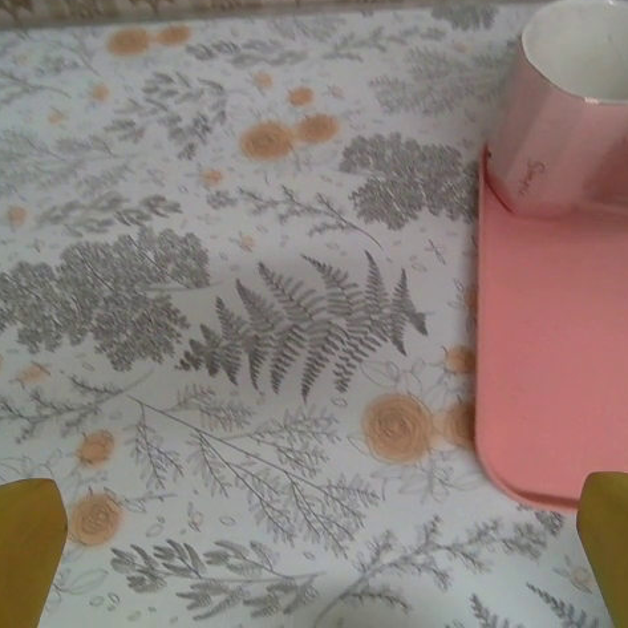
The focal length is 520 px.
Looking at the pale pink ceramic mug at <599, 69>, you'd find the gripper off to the left in this shot.
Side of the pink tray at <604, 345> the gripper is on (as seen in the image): left
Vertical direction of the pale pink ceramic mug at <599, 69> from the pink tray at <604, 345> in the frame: up
